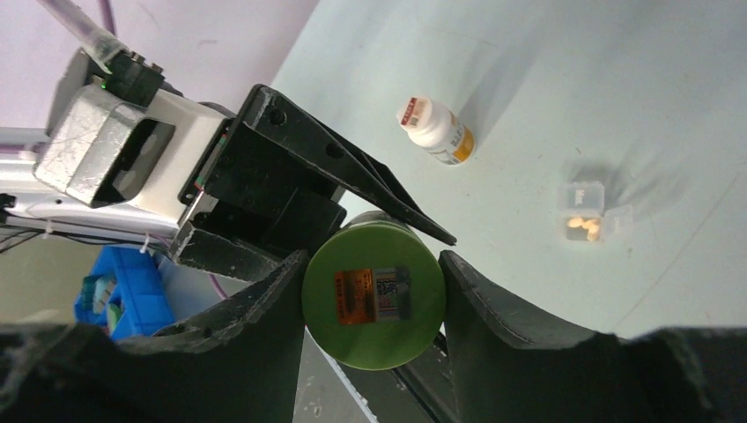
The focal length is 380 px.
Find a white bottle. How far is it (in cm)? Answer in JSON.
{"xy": [437, 132], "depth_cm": 38.6}
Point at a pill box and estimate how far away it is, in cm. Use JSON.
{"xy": [589, 211], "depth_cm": 35.3}
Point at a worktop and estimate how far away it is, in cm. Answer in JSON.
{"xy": [546, 71], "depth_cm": 41.7}
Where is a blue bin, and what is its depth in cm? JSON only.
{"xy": [114, 292], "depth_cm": 78.7}
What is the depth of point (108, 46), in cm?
14.6
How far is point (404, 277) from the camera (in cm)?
12.4
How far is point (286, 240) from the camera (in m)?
0.23
